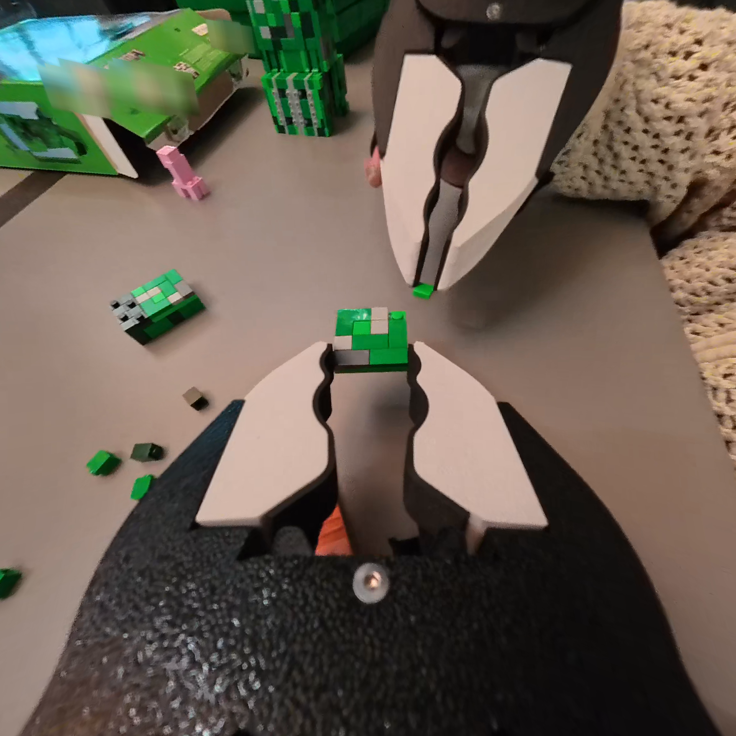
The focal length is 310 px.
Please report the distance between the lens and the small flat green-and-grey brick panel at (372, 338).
136 mm.
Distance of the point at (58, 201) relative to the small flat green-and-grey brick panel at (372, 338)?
398 mm.
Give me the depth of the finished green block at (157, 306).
204 mm.
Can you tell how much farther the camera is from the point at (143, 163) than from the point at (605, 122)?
150 mm.
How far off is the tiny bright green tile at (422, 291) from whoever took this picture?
142 mm.
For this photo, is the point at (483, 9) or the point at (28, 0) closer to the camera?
The point at (483, 9).
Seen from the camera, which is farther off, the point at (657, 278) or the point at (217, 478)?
The point at (657, 278).
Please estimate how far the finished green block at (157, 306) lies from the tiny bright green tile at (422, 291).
175 mm.
